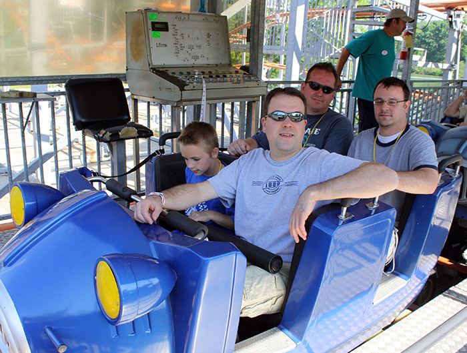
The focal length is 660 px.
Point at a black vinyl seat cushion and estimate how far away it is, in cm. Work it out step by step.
Pixel: (117, 132)
Opposite edges: (84, 133), (151, 131)
Span in the image = sqrt((151 - 84)^2 + (133 - 131)^2) = 67 px
Actual span ≈ 40.0 cm
Depth = focal length * actual span / span in the image = 660 * 40.0 / 67 = 394.0 cm
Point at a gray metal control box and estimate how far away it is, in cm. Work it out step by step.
Pixel: (183, 58)
Opposite edges: (126, 37), (265, 90)
Span in the image = sqrt((265 - 126)^2 + (90 - 37)^2) = 149 px
Actual span ≈ 104.8 cm
Depth = focal length * actual span / span in the image = 660 * 104.8 / 149 = 464.2 cm
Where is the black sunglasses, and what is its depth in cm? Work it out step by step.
Pixel: (284, 115)
Opposite edges: (266, 115), (304, 117)
Span in the image = sqrt((304 - 266)^2 + (117 - 115)^2) = 38 px
Actual span ≈ 16.1 cm
Depth = focal length * actual span / span in the image = 660 * 16.1 / 38 = 279.6 cm
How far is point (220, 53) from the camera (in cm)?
494.9
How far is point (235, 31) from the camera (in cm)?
619.2
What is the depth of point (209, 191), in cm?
292.8
